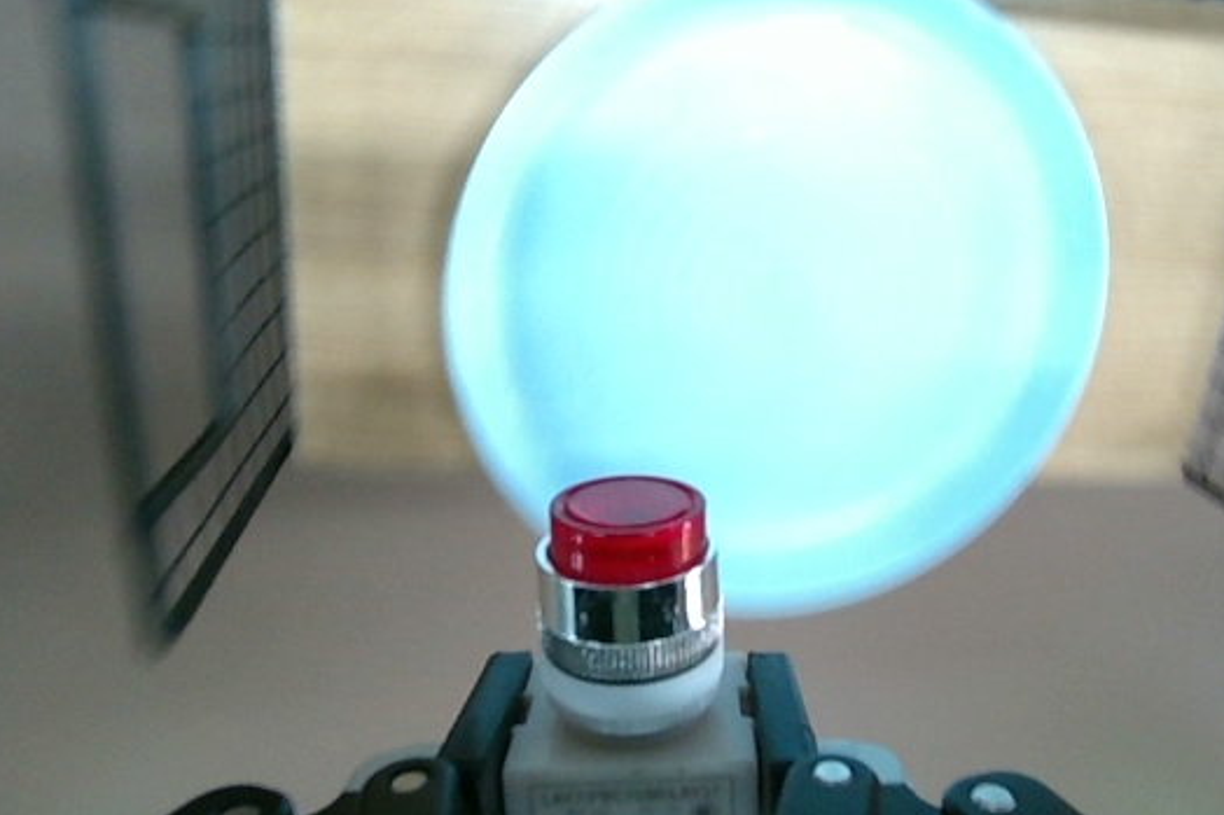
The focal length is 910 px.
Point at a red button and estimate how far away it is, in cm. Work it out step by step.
Location: (627, 531)
Opposite edges: (552, 531), (704, 531)
Size in the image = 704 − 552 = 152 px
Real size ≈ 2.4 cm
Distance = focal length × real size ÷ size in the image = 910 × 2.4 ÷ 152 = 14.4 cm
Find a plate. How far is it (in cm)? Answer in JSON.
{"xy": [776, 246], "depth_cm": 26.6}
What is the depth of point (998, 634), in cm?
51.1
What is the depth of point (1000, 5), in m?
0.305
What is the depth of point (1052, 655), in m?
0.525
